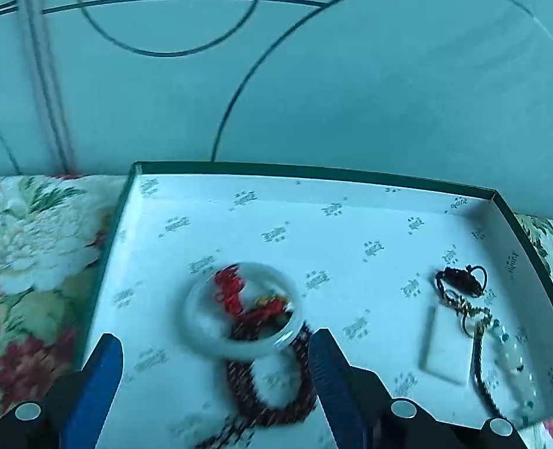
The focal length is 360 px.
Which is farther out, pixel (289,389) or pixel (398,277)?
Pixel (398,277)
At what distance from the camera does pixel (466,126) appear?
324mm
Tell me how far it is between pixel (195,341) and pixel (304,378).
65mm
I want to know how far pixel (66,158) is from pixel (398,277).
328mm
Q: distance between pixel (254,193) and pixel (466,126)?
234mm
Depth to pixel (195,341), please.
192mm
Which has more distance from the camera: pixel (304,378) or pixel (66,158)?
Pixel (66,158)
